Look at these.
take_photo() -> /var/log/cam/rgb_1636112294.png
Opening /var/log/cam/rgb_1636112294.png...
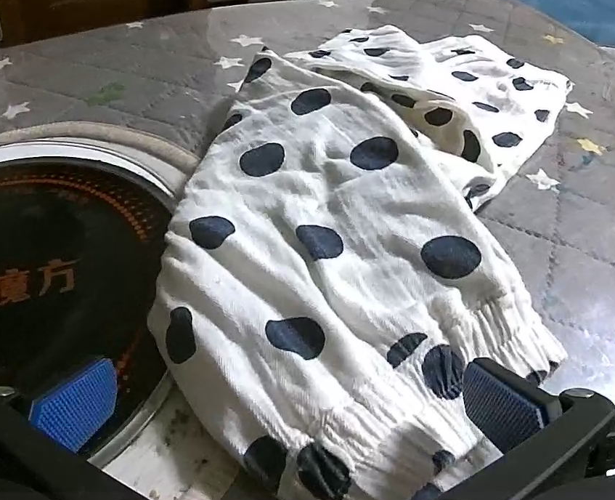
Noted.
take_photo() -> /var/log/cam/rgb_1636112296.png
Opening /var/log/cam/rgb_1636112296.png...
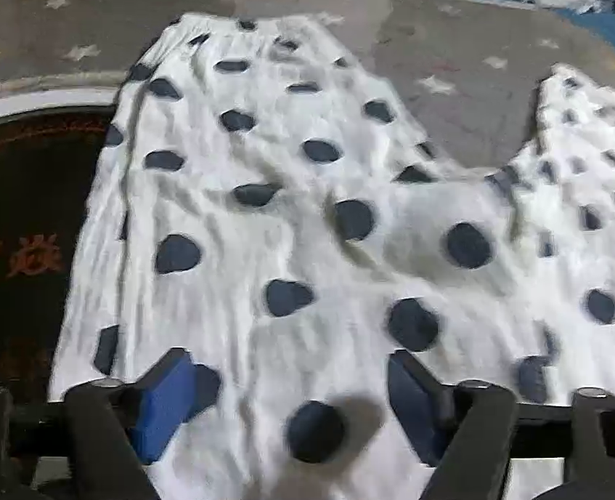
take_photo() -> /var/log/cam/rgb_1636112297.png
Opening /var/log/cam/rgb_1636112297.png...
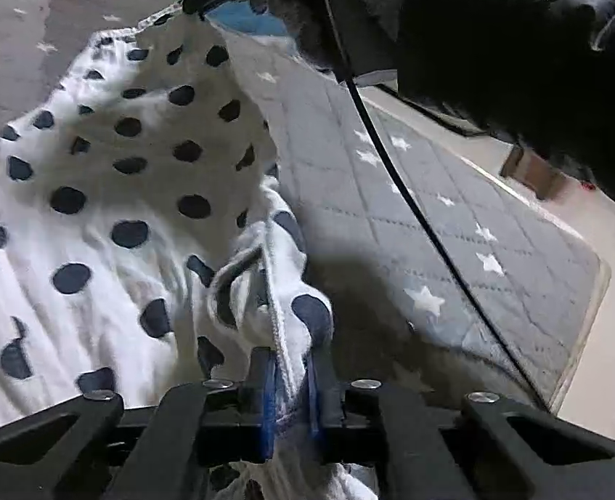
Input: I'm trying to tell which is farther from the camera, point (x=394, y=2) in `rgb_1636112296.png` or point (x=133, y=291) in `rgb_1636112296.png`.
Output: Point (x=394, y=2) in `rgb_1636112296.png`.
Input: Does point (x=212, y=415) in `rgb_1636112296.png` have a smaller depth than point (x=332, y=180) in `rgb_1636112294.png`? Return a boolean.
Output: True
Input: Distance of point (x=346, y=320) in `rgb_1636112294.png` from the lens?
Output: 19.6 cm.
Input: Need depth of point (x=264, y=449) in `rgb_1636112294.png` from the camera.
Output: 16.6 cm.
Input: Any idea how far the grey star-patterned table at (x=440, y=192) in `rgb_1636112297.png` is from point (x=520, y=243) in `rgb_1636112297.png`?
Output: 8.0 cm.
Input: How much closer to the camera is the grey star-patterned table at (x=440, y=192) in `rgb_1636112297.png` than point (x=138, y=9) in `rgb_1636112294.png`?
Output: 167.4 cm.
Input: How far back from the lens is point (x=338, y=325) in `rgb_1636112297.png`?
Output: 28.3 cm.
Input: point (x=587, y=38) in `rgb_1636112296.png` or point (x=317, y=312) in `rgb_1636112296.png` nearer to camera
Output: Point (x=317, y=312) in `rgb_1636112296.png`.
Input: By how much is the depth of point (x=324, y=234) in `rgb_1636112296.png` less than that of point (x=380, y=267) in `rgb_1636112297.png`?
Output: 10.7 cm.
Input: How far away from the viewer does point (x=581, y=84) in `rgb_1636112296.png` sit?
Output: 39.6 cm.
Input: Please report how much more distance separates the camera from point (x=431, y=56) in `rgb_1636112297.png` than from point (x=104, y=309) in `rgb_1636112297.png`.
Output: 4.9 cm.
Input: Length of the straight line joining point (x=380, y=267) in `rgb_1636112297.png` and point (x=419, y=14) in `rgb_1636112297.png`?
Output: 15.3 cm.
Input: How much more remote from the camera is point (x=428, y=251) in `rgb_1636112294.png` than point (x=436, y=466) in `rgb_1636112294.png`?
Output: 4.8 cm.
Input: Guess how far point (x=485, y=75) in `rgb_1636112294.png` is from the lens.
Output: 39.9 cm.
